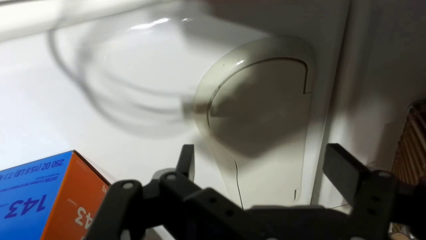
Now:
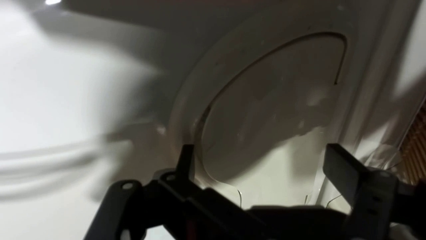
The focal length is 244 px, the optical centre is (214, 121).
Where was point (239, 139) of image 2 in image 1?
[236, 116]
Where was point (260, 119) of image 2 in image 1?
[251, 105]
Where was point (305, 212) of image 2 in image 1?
on the gripper
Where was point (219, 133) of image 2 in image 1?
[223, 108]
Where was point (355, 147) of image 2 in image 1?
hidden
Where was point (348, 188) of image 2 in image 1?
on the gripper
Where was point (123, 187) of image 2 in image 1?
on the gripper
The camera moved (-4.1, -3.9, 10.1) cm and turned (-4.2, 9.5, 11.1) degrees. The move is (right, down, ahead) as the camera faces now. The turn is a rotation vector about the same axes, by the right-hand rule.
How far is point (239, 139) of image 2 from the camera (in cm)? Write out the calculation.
In image 1: (236, 116)
Lens distortion: small
With the camera's turn undone = (236, 116) rotated by (4.2, -9.5, -11.1) degrees = (193, 98)
Disparity in x = 193 - 239 = -46 px
Pixels from centre = 193 - 214 = -21 px
Depth = (focal length · move right - pixels from centre · move ahead) / disparity = (244 · (-4.1) - (-21) · 10.1) / (-46) = (-1000.4 - (-212.1)) / (-46) = -788.3 / (-46) = 17.1 cm
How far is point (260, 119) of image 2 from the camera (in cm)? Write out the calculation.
In image 1: (251, 105)
Lens distortion: small
With the camera's turn undone = (251, 105) rotated by (4.2, -9.5, -11.1) degrees = (205, 84)
Disparity in x = 205 - 260 = -55 px
Pixels from centre = 205 - 214 = -9 px
Depth = (focal length · move right - pixels from centre · move ahead) / disparity = (244 · (-4.1) - (-9) · 10.1) / (-55) = (-1000.4 - (-90.9)) / (-55) = -909.5 / (-55) = 16.5 cm
